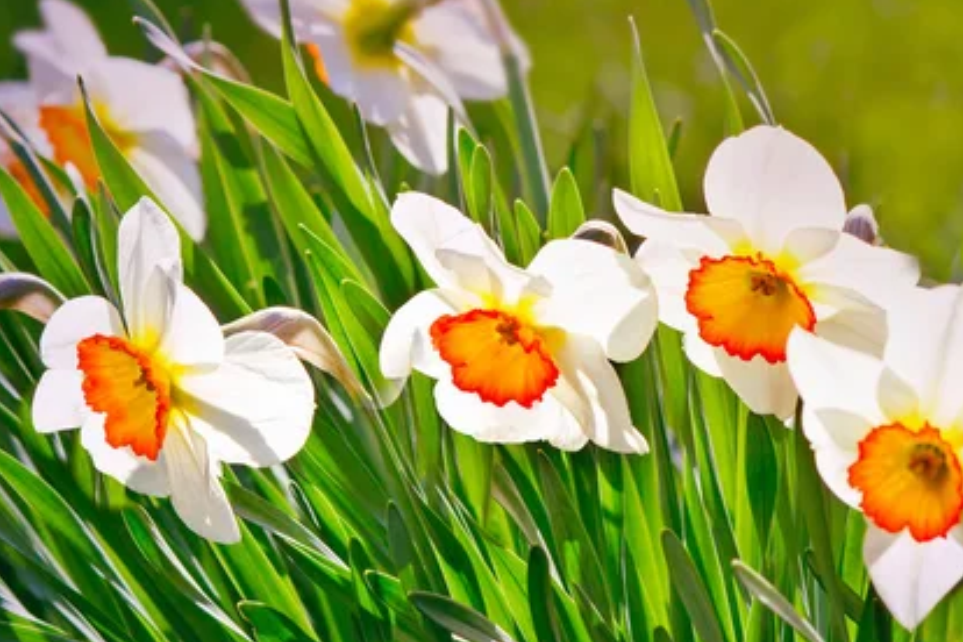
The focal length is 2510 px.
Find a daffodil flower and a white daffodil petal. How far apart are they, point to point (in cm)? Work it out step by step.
Daffodil flower: pixel (938, 450), depth ≈ 50.9 cm
White daffodil petal: pixel (773, 187), depth ≈ 53.6 cm
Offset across the image ≈ 6.2 cm
Depth offset = 53.6 - 50.9 = 2.7 cm
Distance = √(offset across the image² + depth offset²) = √(6.2² + 2.7²) = 6.8 cm
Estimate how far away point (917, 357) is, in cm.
51.0
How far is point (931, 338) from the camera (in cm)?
50.8
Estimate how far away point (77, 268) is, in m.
0.646
